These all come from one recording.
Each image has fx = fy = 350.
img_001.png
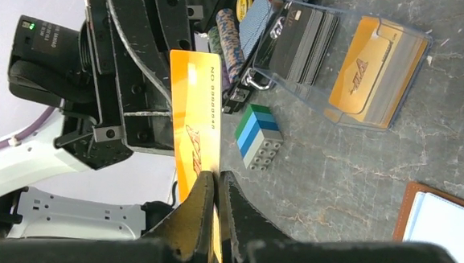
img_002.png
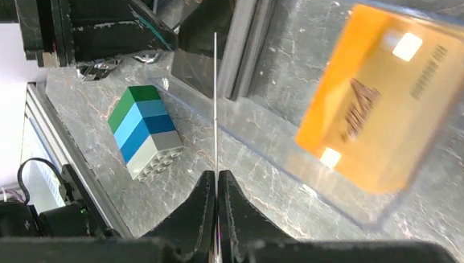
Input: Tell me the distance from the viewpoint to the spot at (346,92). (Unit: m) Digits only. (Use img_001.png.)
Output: 0.339
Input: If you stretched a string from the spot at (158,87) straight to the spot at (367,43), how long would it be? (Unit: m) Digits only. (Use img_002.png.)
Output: 0.235
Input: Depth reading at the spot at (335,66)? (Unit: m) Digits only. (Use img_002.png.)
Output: 0.195
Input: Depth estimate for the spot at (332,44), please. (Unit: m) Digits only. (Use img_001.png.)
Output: 0.420
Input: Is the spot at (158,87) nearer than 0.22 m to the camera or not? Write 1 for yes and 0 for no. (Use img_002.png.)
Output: 0
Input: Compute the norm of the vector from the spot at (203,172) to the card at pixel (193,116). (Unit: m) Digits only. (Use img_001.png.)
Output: 0.023
